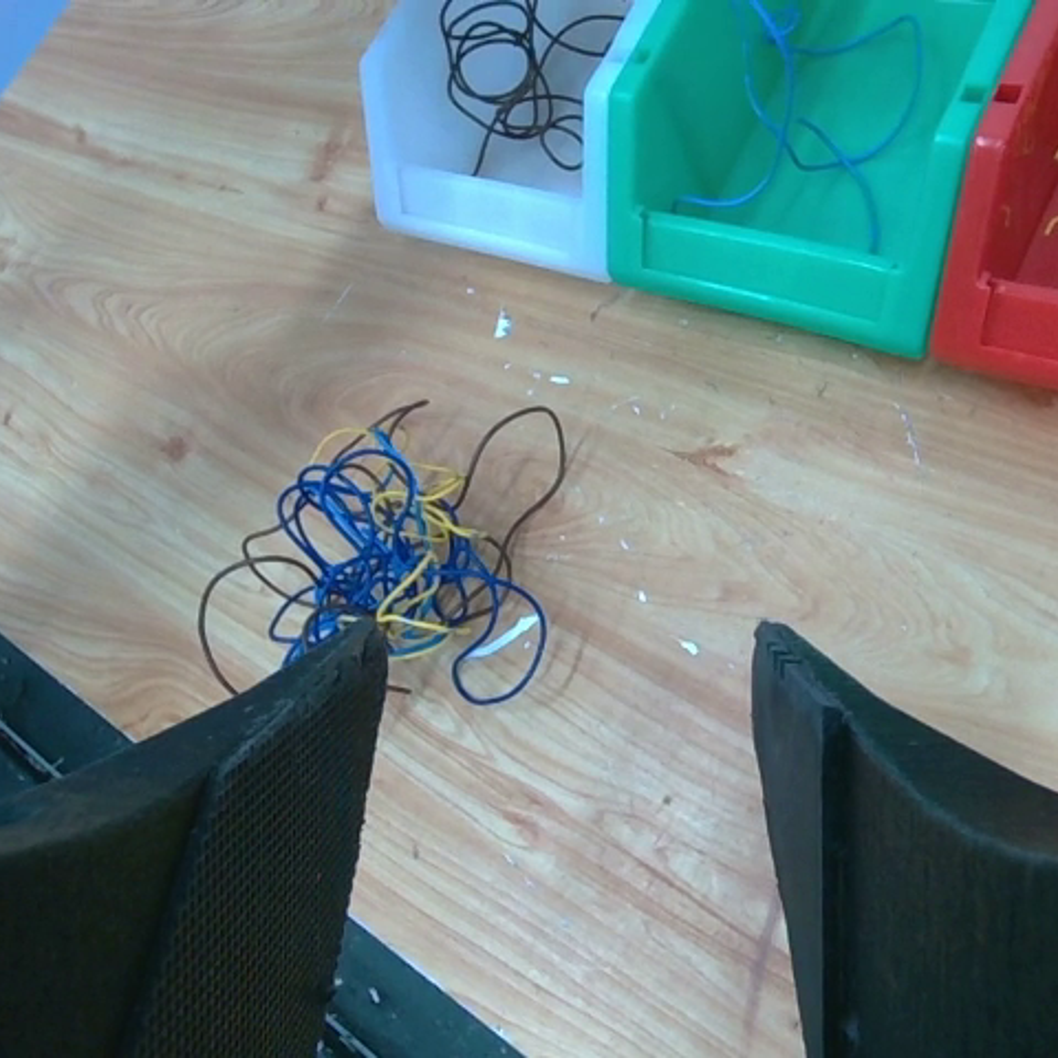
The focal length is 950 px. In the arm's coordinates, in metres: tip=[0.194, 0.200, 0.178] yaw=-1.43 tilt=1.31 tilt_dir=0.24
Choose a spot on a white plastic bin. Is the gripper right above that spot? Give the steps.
White plastic bin: at (523, 210)
Spot straight below the gripper: (779, 798)
Gap right in the picture ≈ -0.074 m
Gap up in the picture ≈ 0.218 m
Picture right, in the arm's axes = (cos(yaw), sin(yaw)) = (cos(-1.43), sin(-1.43)) = (0.140, -0.990)
Picture up, in the arm's axes = (-sin(yaw), cos(yaw)) = (0.990, 0.140)
Move = gap right × picture right + gap up × picture up = -0.074 × (0.140, -0.990) + 0.218 × (0.990, 0.140) = (0.205, 0.104) m
New position = tip + move = (0.194, 0.200) + (0.205, 0.104) = (0.399, 0.304) m
Distance to move = √(0.205² + 0.104²) = 0.230 m
Lined up (within 0.02 m)? 0.230 ≥ 0.02, so no
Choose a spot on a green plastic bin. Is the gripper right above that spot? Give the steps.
Green plastic bin: at (770, 258)
Spot straight below the gripper: (779, 798)
Gap right in the picture ≈ 0.019 m
Gap up in the picture ≈ 0.167 m
Picture right, in the arm's axes = (cos(yaw), sin(yaw)) = (cos(-1.43), sin(-1.43)) = (0.140, -0.990)
Picture up, in the arm's axes = (-sin(yaw), cos(yaw)) = (0.990, 0.140)
Move = gap right × picture right + gap up × picture up = 0.019 × (0.140, -0.990) + 0.167 × (0.990, 0.140) = (0.168, 0.005) m
New position = tip + move = (0.194, 0.200) + (0.168, 0.005) = (0.362, 0.205) m
Distance to move = √(0.168² + 0.005²) = 0.168 m
Lined up (within 0.02 m)? 0.168 ≥ 0.02, so no
